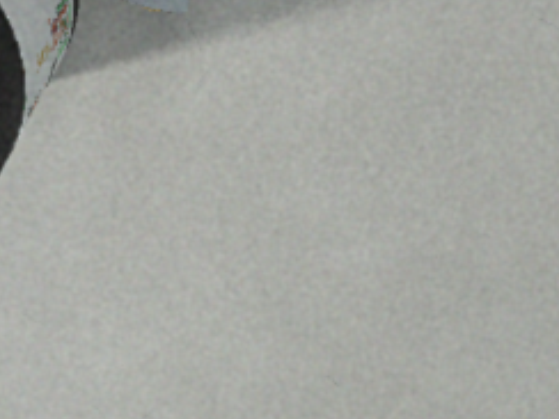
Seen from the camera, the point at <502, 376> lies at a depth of 0.32 meters.
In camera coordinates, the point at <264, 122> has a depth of 0.28 meters.
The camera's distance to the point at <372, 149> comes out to 0.29 meters.
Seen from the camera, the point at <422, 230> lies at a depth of 0.30 meters.
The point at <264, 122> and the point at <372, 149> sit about 0.03 meters from each other.
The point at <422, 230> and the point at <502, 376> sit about 0.06 meters from each other.
